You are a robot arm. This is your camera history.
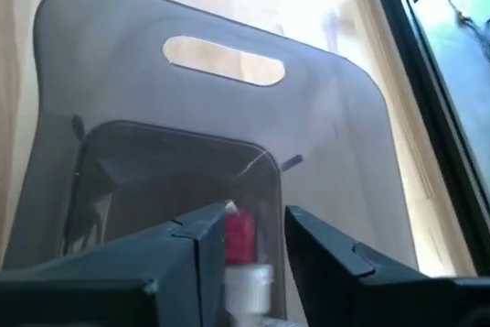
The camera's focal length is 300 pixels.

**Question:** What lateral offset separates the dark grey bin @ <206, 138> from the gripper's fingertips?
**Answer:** left by 0.026 m

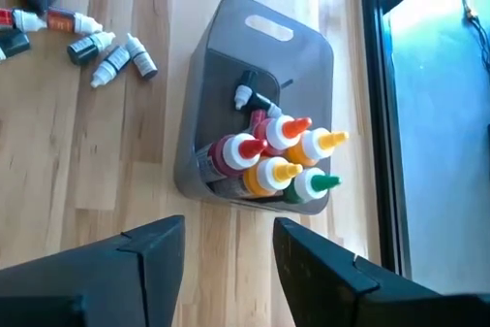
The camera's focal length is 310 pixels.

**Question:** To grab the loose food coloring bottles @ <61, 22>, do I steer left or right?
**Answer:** left

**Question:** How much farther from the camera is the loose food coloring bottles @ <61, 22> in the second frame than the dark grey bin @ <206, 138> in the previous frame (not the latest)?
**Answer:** 0.102 m

